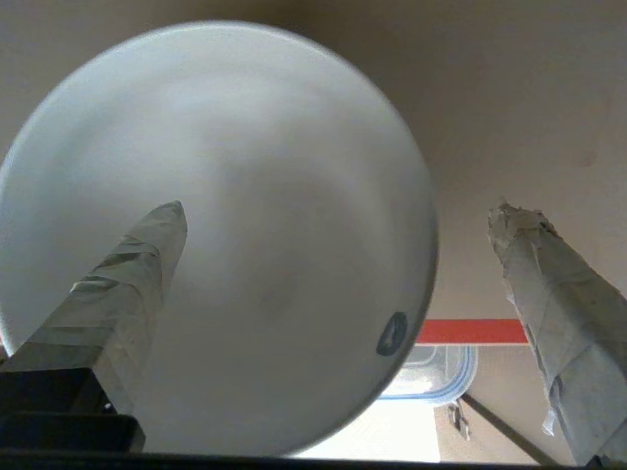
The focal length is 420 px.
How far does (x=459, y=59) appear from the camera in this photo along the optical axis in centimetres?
17.9

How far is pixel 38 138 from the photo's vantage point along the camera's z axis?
0.12m

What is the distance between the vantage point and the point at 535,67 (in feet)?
0.59

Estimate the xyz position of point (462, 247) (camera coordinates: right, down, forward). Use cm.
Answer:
(5.9, 0.5, 16.9)

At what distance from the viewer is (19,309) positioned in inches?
4.55

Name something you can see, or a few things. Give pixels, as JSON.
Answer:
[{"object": "dish", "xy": [227, 196]}]

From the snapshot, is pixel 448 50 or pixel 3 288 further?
pixel 448 50

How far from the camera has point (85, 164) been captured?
0.14 metres

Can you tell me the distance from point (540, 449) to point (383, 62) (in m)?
0.27

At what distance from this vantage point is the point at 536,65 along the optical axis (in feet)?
0.59

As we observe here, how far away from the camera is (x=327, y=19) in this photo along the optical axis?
0.18 m

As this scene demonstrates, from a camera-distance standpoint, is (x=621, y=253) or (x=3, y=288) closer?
(x=3, y=288)

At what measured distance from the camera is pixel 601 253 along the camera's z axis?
16.9cm

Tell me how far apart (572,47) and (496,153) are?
5.7cm

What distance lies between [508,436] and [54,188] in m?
0.36

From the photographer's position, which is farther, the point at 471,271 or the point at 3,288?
the point at 471,271

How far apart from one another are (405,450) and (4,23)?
660mm

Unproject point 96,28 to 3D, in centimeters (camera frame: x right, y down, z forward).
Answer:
(-9.5, -9.0, 18.3)
